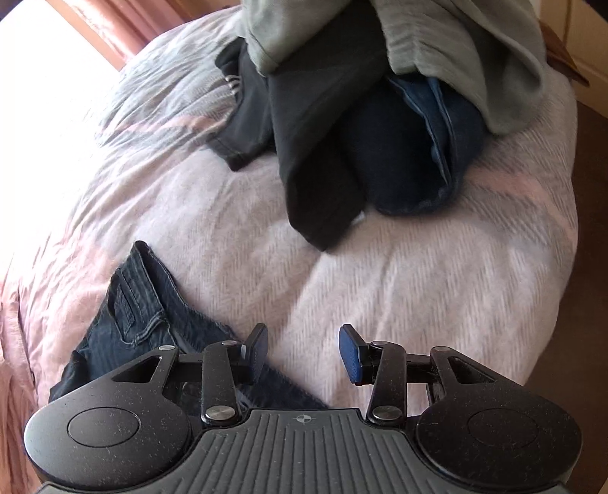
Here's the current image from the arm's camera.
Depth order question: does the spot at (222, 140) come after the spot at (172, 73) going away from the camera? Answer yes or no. No
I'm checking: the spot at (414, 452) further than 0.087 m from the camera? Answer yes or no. No
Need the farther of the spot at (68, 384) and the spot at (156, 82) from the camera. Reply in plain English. The spot at (156, 82) is the more distant one.
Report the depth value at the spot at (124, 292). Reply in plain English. It's 0.32 m away.
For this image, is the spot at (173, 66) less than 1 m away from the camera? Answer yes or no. Yes
